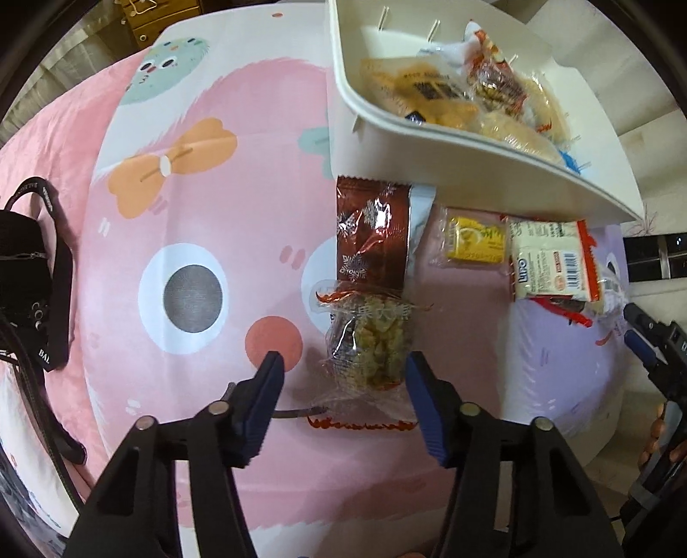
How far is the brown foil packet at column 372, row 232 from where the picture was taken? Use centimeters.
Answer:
I'd estimate 13.0 cm.
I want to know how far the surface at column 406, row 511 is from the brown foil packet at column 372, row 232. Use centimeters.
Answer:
About 20.9 cm apart.
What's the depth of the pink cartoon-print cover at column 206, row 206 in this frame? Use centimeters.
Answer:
Somewhere near 14.7 cm.
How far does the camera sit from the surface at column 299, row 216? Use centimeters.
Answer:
Somewhere near 15.6 cm.
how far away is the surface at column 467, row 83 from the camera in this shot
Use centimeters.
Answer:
Close to 15.0 cm.
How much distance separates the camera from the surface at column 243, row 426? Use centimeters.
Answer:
6.8 cm or so.
